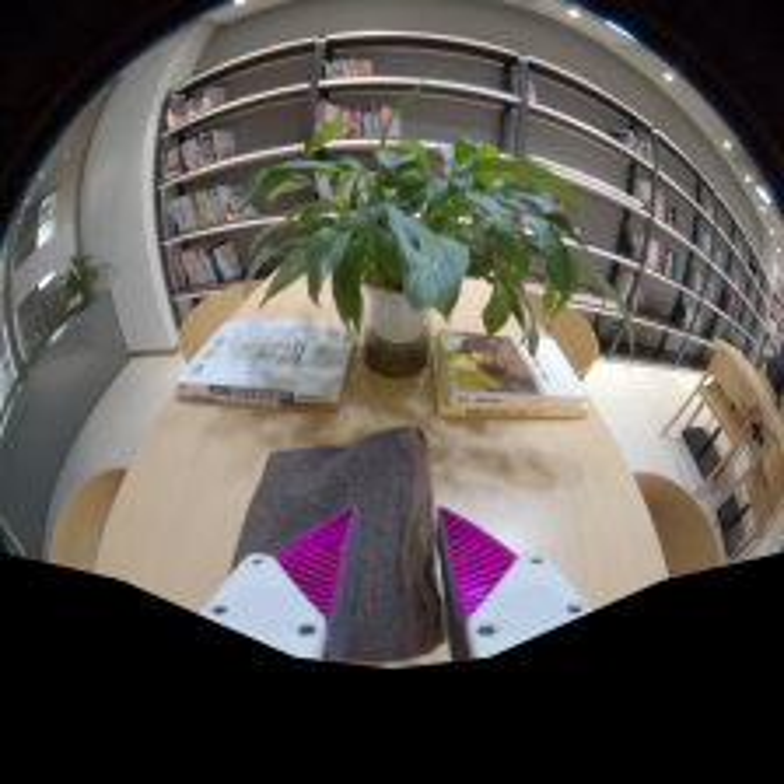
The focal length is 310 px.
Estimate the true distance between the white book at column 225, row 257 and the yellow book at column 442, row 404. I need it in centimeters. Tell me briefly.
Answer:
About 188.1 cm apart.
